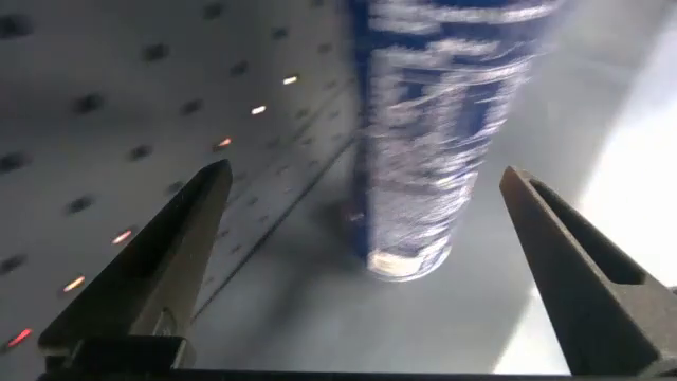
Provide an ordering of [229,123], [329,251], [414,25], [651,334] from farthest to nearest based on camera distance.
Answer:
[329,251] → [229,123] → [414,25] → [651,334]

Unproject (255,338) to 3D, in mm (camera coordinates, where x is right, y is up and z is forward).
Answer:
(-46, -84, 203)

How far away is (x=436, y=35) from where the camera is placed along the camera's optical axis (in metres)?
0.10

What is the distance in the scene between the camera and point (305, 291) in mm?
215

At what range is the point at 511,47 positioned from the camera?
9.7 cm

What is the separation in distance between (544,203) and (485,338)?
0.12m

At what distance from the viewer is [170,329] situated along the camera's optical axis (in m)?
0.09

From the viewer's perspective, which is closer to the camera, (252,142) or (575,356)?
(575,356)

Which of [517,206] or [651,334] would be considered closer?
[651,334]

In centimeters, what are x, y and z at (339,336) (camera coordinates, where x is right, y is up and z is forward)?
(0.2, -8.2, 20.1)

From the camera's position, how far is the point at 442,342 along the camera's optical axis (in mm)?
198

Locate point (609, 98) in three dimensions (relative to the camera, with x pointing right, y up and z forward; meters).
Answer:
(0.234, 0.079, 0.297)

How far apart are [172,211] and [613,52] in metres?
0.41

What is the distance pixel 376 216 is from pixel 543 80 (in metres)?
0.24

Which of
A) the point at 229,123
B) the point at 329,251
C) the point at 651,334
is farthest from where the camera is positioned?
the point at 329,251

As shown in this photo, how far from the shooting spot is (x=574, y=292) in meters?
0.09

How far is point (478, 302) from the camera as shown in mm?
210

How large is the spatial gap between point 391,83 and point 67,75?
0.09 m

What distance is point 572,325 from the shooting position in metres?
0.09

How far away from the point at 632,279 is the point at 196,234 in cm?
11.1

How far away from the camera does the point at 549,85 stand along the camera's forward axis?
308 millimetres

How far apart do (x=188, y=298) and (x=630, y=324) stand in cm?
10.3

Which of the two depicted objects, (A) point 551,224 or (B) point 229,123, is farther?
(B) point 229,123
